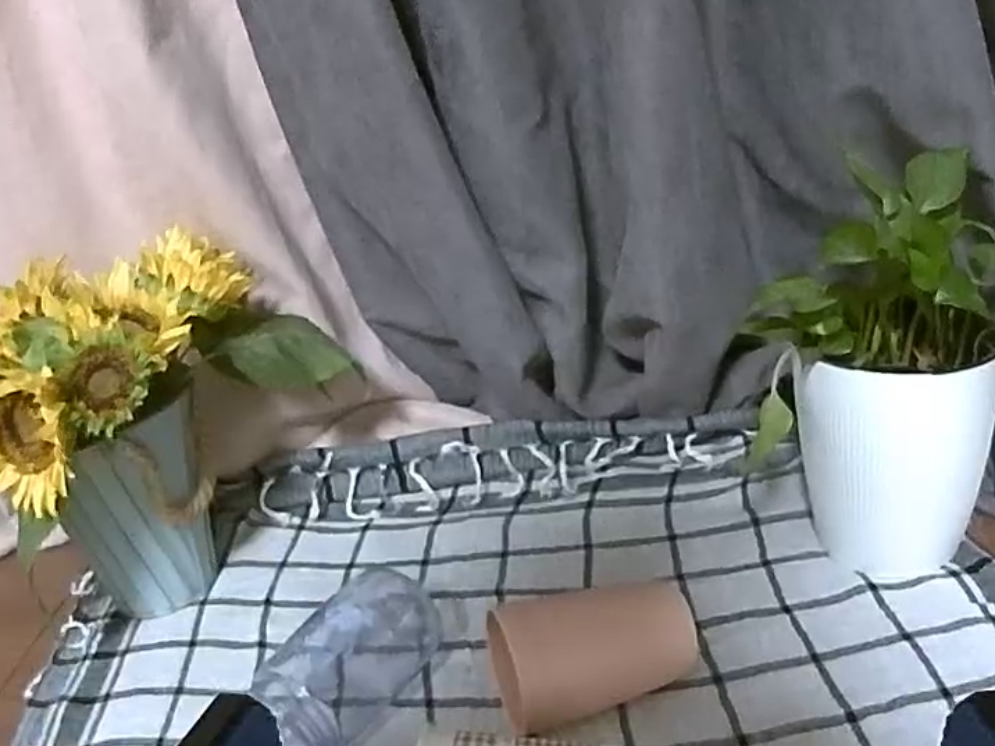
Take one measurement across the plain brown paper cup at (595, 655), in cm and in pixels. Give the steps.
True size: about 6.7 cm
Edges: (580, 592), (609, 707)
Size in the image = sqrt((609 - 580)^2 + (707 - 592)^2) = 119 px
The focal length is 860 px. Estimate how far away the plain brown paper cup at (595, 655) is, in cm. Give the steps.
Distance = focal length * true size / size in the image = 860 * 6.7 / 119 = 48.4 cm
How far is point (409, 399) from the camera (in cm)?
75.3
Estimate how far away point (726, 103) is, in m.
0.629
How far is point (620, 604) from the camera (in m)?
0.476
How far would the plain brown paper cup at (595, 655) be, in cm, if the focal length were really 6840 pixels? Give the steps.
Distance = focal length * true size / size in the image = 6840 * 6.7 / 119 = 385.1 cm
